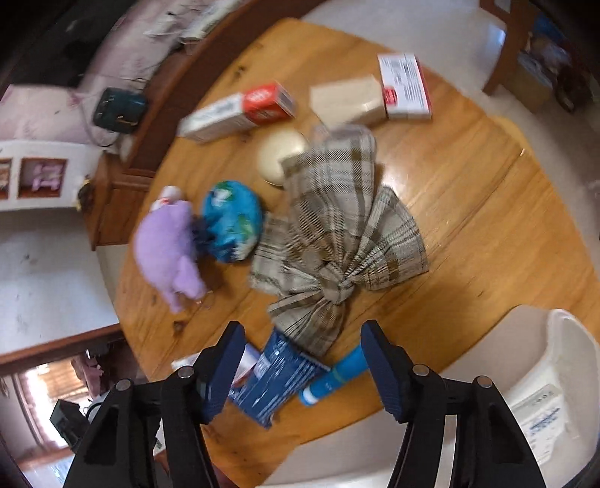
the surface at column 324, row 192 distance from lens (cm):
14.1
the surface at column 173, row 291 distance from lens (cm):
20.7
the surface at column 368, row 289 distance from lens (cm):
15.8
